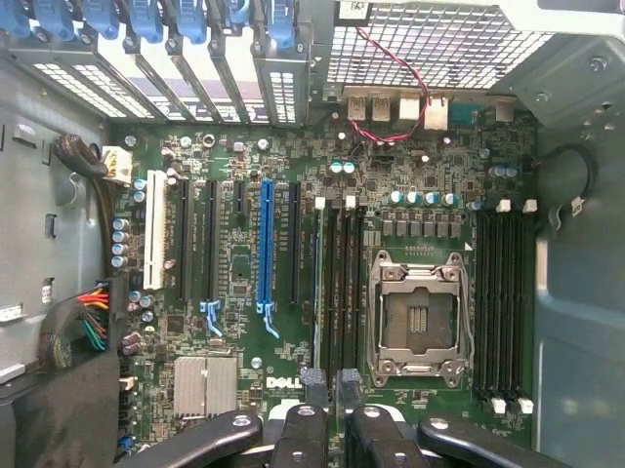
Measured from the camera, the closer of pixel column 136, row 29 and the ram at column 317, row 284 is pixel column 136, row 29.
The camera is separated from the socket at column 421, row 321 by twelve inches.
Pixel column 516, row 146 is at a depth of twelve inches.
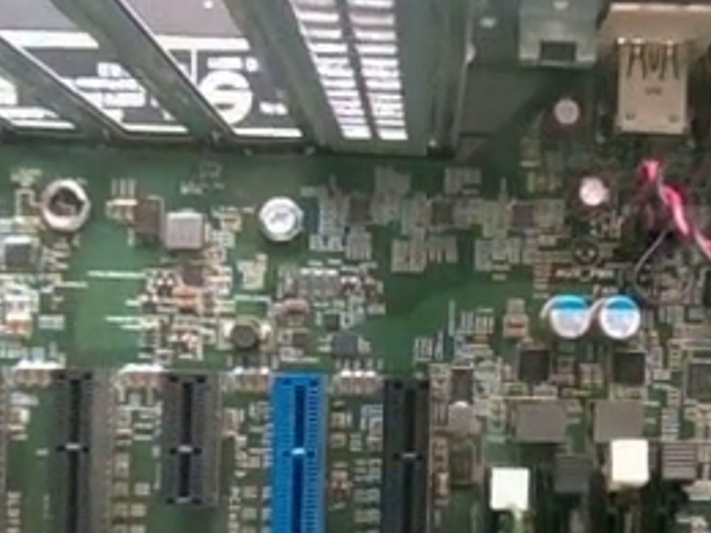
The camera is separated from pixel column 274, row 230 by eight inches.
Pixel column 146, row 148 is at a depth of nine inches.
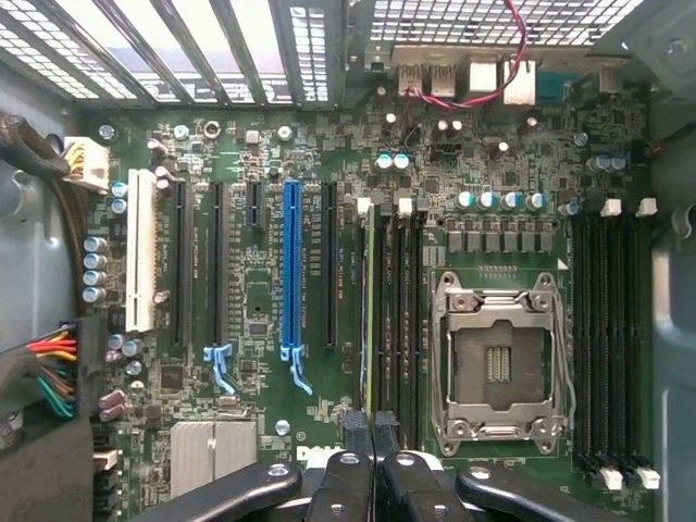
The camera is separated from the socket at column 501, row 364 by nine inches.
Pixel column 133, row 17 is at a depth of six inches.
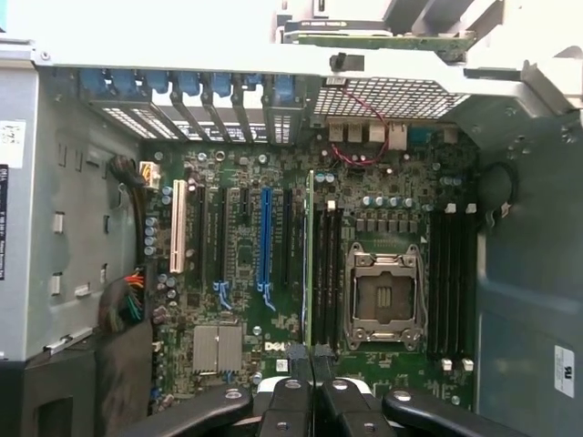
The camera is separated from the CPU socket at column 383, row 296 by fourteen inches.
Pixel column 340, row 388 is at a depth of four inches.
